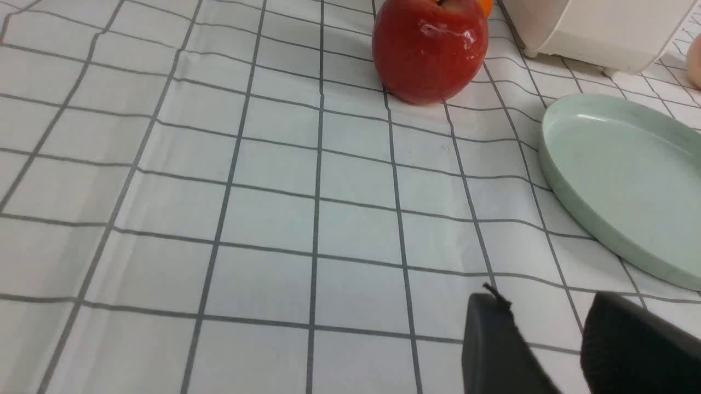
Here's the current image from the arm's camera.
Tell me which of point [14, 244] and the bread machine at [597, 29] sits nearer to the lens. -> point [14, 244]
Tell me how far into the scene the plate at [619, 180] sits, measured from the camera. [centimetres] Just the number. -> 33.9
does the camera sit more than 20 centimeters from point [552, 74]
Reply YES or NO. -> YES
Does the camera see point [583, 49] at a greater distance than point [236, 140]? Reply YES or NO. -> YES
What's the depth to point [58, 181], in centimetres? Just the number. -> 22.1
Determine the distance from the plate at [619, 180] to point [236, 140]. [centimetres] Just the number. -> 25.5
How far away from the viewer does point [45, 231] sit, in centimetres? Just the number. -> 20.4
